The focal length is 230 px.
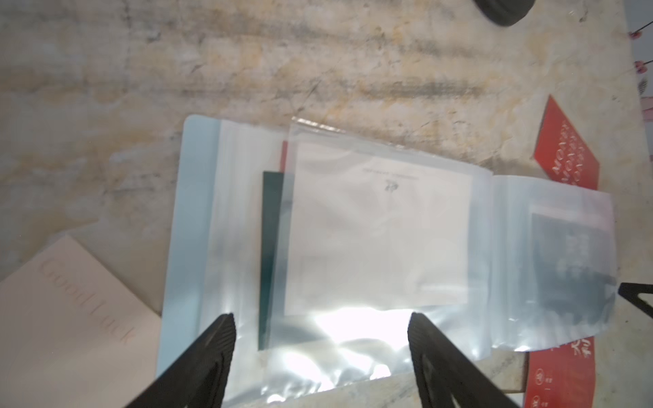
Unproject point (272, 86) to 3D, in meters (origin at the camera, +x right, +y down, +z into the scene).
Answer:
(-0.032, -0.066, 0.145)

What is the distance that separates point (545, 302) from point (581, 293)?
61mm

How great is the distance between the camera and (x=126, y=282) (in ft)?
0.363

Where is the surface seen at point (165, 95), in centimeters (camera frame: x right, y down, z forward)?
(-8.4, -5.2, 12.2)

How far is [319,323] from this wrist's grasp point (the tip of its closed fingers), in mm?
51

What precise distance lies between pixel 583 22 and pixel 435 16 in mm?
315

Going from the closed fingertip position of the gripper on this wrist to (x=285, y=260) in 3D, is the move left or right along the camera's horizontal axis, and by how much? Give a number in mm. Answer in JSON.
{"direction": "left", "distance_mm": 23}

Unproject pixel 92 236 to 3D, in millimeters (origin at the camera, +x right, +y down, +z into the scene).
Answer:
(-108, 16, 107)

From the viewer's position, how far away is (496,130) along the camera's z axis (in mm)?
233

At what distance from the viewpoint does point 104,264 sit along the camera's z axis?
108 millimetres

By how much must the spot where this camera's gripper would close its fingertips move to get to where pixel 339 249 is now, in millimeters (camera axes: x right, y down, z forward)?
(10, -20, 52)

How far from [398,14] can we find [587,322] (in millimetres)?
338

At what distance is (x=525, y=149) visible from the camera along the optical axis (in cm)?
25.3

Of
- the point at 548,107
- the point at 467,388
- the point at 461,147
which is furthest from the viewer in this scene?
the point at 548,107

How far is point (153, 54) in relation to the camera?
121 millimetres

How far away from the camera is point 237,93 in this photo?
13.6 cm

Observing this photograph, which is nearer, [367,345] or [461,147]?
[367,345]

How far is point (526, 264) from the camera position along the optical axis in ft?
0.660

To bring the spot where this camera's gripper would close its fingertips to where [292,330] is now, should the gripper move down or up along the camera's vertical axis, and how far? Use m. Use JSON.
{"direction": "down", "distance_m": 0.023}

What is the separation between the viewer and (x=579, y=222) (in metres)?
0.231

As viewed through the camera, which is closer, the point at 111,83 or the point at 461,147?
the point at 111,83

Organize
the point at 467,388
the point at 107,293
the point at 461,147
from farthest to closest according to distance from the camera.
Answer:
the point at 461,147, the point at 107,293, the point at 467,388

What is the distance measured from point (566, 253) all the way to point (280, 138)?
286 millimetres

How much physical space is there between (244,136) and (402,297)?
0.144 m

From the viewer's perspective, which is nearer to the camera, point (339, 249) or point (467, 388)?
point (467, 388)

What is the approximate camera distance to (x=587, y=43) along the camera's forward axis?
1.095 feet
